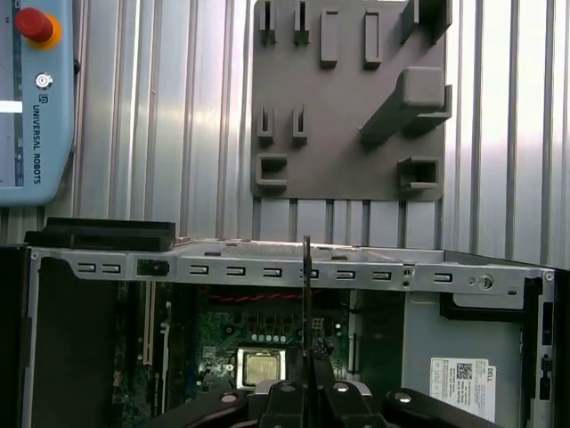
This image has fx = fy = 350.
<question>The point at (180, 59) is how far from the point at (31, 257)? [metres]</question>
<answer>Roughly 0.262 metres.</answer>
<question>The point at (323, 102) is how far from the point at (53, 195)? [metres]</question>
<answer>Roughly 0.294 metres.</answer>
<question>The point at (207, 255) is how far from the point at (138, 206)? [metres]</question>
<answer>Roughly 0.194 metres.</answer>
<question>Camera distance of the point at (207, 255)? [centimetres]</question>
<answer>About 22.3 centimetres.</answer>
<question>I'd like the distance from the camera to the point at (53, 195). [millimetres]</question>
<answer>Roughly 353 millimetres.</answer>
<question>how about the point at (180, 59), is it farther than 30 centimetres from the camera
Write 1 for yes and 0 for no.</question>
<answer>1</answer>
